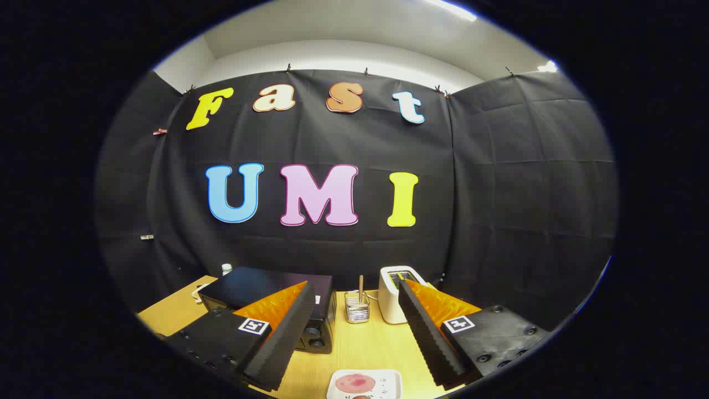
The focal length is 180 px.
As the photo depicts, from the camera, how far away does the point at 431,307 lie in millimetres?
91

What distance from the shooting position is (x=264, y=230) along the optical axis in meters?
0.772

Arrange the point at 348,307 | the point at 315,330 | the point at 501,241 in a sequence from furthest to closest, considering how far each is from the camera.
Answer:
the point at 501,241, the point at 348,307, the point at 315,330

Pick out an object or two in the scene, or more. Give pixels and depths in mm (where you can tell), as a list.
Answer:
- wooden table [360,343]
- white toaster [394,296]
- food [355,382]
- small clear holder [357,308]
- toaster oven [256,285]: 387 mm
- white plate [388,382]

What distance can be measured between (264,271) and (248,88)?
1.168 metres

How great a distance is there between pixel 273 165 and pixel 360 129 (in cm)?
48.9

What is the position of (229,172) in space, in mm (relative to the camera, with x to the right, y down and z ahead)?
(-651, -200, 726)

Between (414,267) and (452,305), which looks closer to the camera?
(452,305)

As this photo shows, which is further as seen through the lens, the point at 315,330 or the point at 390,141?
the point at 390,141

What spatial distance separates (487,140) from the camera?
78.2 cm

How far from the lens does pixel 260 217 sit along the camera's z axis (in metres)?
0.768

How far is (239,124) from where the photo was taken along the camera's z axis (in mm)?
728

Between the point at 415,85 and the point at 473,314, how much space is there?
1.451 m

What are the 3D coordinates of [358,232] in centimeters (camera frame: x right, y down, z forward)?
(-0.4, 14.2, 86.8)

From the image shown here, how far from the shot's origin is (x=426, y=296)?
10.7cm

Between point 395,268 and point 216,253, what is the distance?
0.887 metres

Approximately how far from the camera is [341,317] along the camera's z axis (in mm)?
518

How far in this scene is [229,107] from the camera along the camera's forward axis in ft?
2.293
